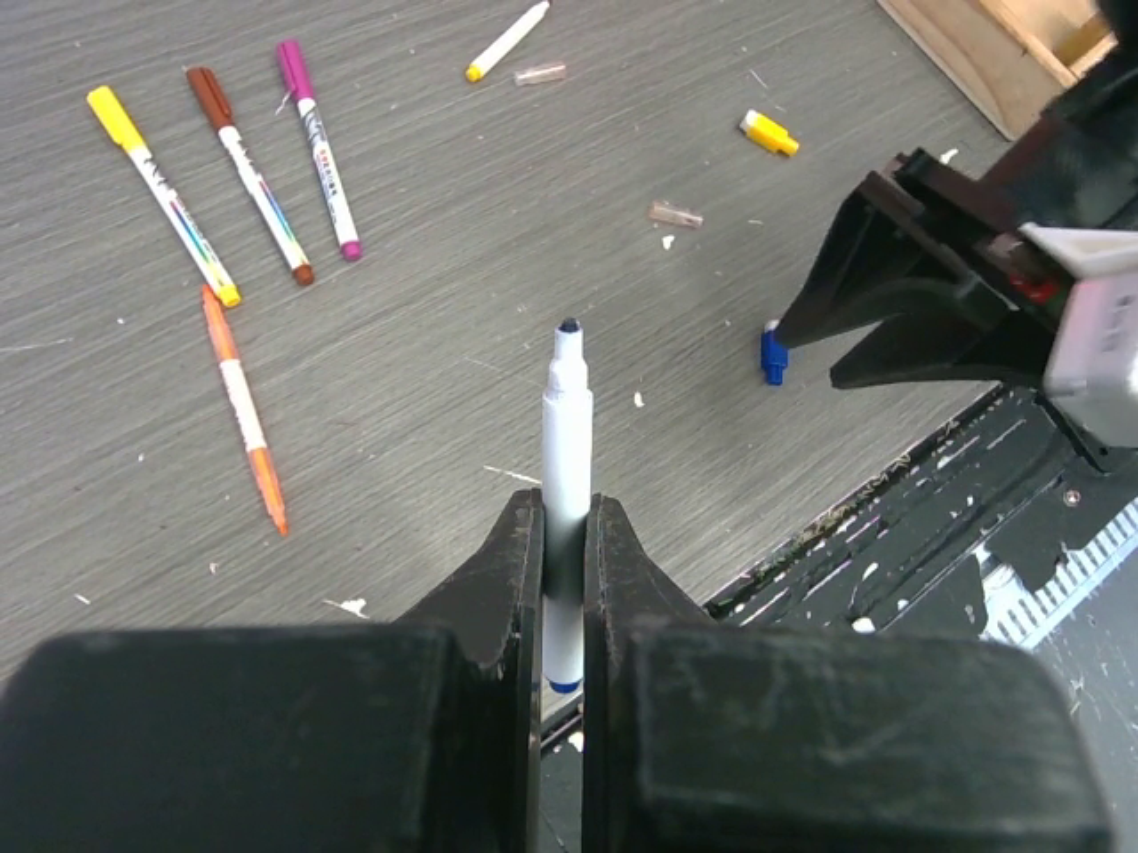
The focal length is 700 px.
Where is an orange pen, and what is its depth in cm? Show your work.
Location: (219, 329)
Edge pixels: (205, 286), (284, 533)
Apparent size = √((284 − 205)² + (533 − 286)²) = 259 px
Actual size ≈ 13.6 cm
Distance = focal length × actual size ÷ apparent size = 700 × 13.6 ÷ 259 = 36.8 cm
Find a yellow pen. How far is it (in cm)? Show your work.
Location: (104, 102)
Edge pixels: (95, 89), (236, 302)
Apparent size = √((236 − 95)² + (302 − 89)²) = 255 px
Actual size ≈ 14.0 cm
Distance = focal length × actual size ÷ apparent size = 700 × 14.0 ÷ 255 = 38.4 cm
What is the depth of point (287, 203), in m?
0.385
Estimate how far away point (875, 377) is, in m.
0.332
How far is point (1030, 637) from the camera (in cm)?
41.8
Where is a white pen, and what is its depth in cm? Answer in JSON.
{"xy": [566, 400], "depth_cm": 12.0}
